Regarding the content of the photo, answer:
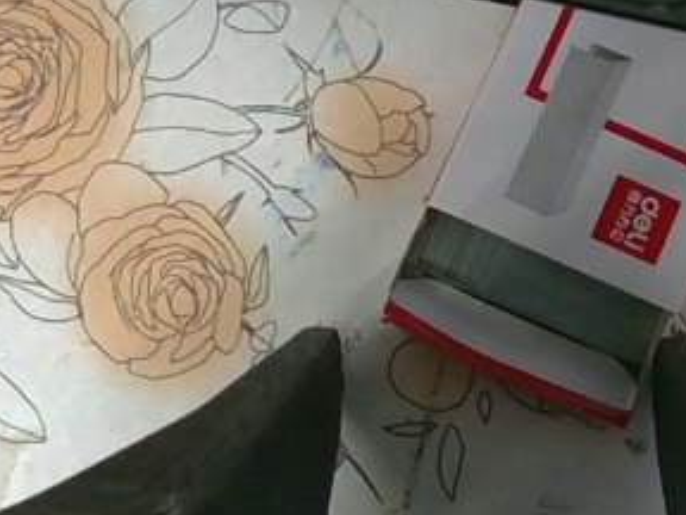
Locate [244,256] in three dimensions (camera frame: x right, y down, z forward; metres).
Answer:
(-0.014, 0.000, 0.160)

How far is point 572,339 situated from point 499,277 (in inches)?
0.53

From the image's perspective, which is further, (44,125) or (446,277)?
(44,125)

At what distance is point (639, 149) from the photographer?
141 mm

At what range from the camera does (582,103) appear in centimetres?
14.4

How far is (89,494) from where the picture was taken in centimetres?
9.3

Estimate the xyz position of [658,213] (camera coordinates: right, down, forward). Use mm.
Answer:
(44, -6, 140)

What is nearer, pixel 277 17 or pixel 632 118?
pixel 632 118

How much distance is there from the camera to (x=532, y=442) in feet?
0.492

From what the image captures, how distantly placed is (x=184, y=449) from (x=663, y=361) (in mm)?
66

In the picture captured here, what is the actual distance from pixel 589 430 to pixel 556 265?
26 mm

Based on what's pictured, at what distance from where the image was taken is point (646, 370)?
0.464 ft

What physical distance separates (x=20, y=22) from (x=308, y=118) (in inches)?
1.90

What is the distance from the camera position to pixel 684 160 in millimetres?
141

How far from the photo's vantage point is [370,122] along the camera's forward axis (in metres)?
0.159

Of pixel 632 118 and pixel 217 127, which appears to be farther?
pixel 217 127

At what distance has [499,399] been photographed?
151 mm

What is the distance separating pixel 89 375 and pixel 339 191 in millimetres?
46

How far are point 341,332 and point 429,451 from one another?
22 mm

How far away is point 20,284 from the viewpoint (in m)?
0.164

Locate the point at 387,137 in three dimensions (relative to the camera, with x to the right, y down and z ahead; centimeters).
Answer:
(0.7, -1.8, 15.9)
